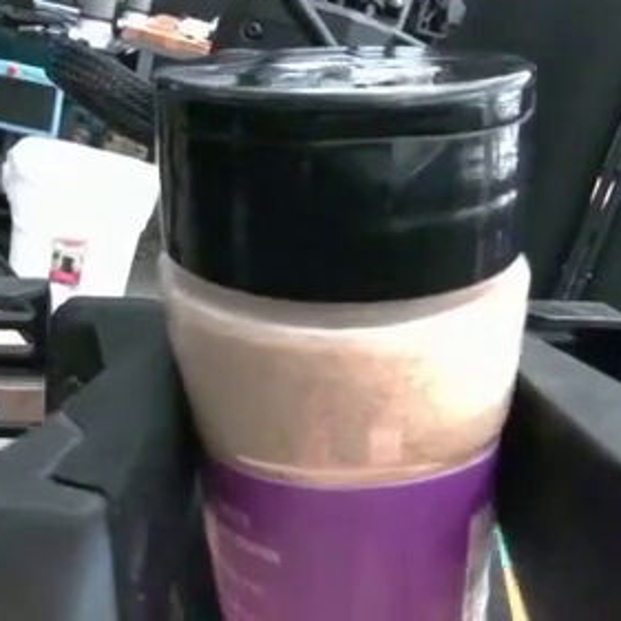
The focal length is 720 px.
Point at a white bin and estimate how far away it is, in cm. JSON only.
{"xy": [85, 191], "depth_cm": 197.9}
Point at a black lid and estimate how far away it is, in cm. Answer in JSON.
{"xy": [339, 153], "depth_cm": 6.8}
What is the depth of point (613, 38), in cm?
117.5
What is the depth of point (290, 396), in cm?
7.4
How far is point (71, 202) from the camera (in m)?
1.979
